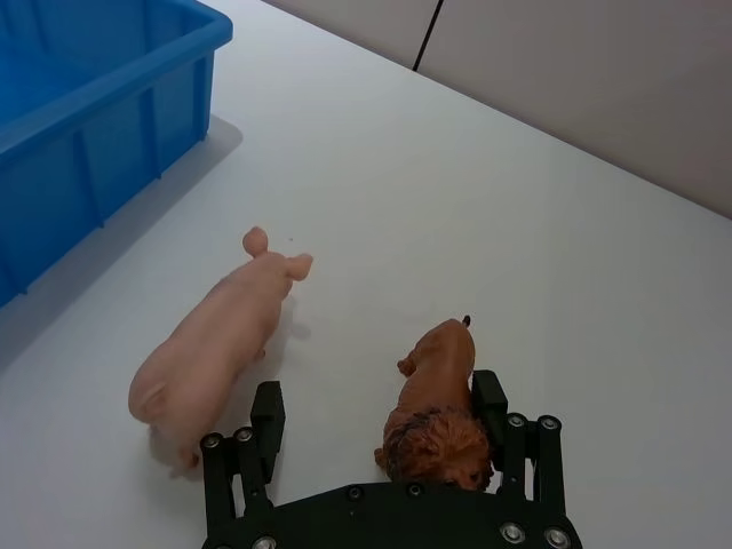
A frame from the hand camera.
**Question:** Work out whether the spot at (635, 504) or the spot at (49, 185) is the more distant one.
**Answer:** The spot at (635, 504).

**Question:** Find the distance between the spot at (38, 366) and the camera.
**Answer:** Roughly 0.174 metres.

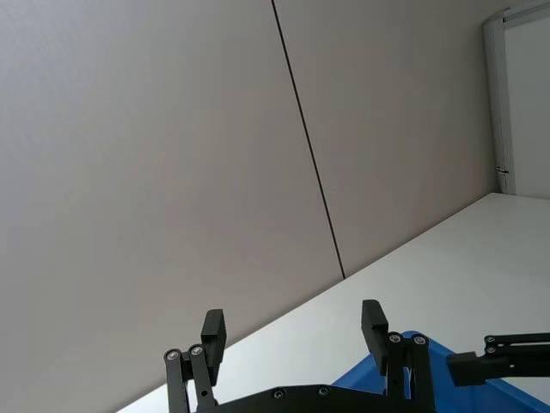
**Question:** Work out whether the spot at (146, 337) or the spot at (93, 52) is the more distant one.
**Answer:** The spot at (146, 337).

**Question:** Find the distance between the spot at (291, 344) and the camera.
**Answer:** Roughly 0.501 metres.

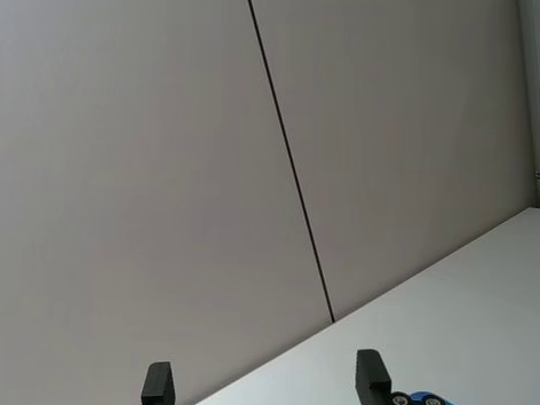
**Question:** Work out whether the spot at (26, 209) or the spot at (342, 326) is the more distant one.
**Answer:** The spot at (342, 326).

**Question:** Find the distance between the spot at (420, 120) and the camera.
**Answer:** Roughly 0.656 metres.

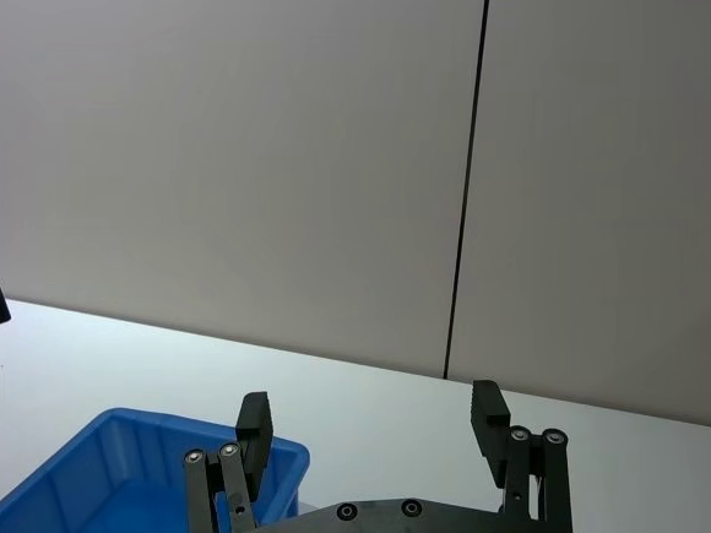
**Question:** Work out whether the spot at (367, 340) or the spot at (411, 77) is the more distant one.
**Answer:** The spot at (367, 340).

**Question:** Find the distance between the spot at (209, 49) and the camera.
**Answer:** Roughly 0.515 metres.

